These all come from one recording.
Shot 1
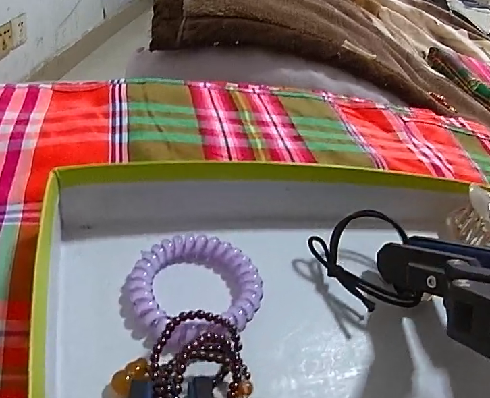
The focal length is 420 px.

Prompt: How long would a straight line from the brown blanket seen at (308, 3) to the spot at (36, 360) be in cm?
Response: ~51.0 centimeters

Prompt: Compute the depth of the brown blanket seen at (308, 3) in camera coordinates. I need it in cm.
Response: ~48.8 centimeters

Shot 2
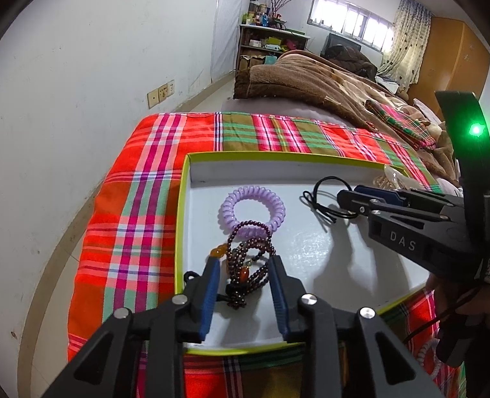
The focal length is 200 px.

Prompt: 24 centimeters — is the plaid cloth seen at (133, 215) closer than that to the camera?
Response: yes

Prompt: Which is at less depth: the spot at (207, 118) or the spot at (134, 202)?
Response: the spot at (134, 202)

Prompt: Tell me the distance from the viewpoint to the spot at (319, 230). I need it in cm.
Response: ~16.7 centimeters

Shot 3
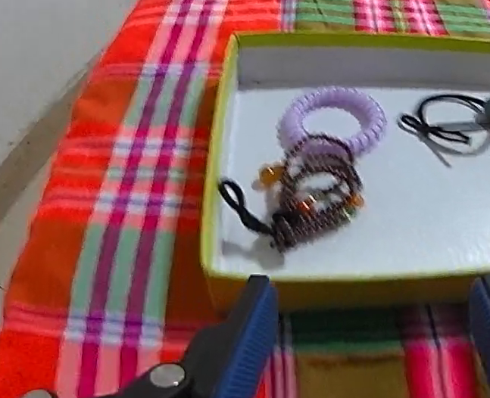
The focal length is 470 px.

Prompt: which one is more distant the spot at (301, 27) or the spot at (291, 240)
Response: the spot at (301, 27)

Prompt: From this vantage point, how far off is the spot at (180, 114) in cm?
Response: ~25.8 centimeters

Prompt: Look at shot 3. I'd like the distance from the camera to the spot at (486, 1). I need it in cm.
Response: ~32.1 centimeters

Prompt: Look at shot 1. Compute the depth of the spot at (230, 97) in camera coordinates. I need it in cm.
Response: ~28.9 centimeters

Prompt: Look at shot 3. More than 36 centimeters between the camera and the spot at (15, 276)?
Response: no

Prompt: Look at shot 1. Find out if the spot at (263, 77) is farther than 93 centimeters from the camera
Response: no

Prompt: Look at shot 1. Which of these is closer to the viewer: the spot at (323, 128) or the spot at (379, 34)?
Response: the spot at (323, 128)

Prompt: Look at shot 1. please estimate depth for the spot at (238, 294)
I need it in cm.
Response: ~16.4 centimeters

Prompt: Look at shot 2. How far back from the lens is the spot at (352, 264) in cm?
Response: ~14.8 centimeters

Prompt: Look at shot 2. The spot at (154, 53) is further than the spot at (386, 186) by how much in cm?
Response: ~52.1 centimeters

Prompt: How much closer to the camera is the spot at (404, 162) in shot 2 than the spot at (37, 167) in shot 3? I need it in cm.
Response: 63.4 centimeters

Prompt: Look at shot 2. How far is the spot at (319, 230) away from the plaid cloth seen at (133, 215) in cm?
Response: ~16.5 centimeters

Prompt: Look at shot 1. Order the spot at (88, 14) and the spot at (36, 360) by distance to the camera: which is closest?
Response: the spot at (36, 360)

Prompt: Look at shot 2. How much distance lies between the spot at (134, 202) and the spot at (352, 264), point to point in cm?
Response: ~20.4 centimeters

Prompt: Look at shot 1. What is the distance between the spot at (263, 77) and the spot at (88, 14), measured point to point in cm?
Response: ~129.7 centimeters

